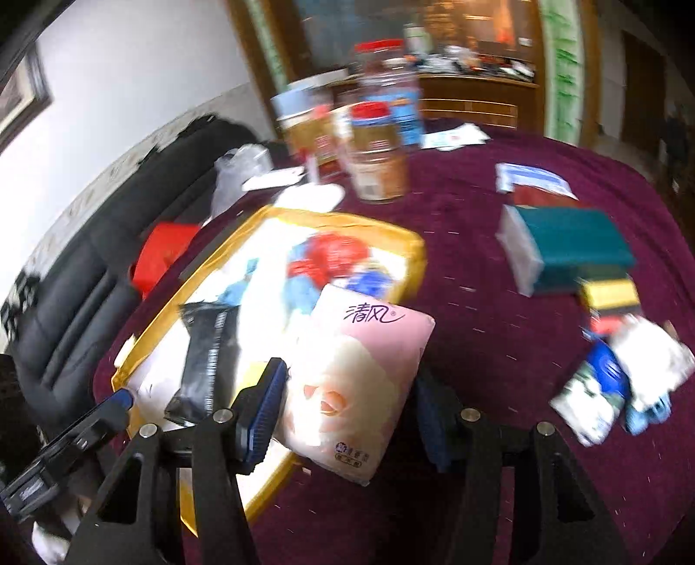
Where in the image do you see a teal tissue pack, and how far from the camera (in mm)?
(565, 248), 177 mm

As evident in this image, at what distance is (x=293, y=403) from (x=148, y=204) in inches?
49.74

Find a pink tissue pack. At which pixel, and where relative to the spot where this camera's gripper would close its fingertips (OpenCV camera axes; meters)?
[356,383], offset (0.003, -0.004, -0.037)

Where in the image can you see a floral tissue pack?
[595,396]

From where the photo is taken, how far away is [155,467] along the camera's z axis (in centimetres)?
4.5

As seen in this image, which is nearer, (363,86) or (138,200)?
(363,86)

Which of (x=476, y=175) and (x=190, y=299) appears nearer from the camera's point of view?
(x=190, y=299)

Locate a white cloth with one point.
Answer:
(652,357)

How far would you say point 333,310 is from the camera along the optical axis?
0.106 m

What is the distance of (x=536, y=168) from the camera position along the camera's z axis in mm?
321

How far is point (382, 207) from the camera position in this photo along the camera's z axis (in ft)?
1.137

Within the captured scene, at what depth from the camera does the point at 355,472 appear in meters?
0.082

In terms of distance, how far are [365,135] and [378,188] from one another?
75mm

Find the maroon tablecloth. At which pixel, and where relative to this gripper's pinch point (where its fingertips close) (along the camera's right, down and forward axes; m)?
(500, 326), offset (0.134, -0.007, 0.077)

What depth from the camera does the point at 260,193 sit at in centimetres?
45.4

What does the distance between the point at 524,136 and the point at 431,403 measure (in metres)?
0.635

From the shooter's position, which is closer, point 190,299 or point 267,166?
point 190,299

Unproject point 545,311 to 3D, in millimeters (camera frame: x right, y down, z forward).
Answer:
(187, 18, 200)

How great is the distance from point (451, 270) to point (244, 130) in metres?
1.473

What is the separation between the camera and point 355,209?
1.170 feet

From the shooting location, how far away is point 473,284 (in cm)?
23.9

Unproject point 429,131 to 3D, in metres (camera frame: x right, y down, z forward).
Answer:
(0.180, -0.350, 0.482)
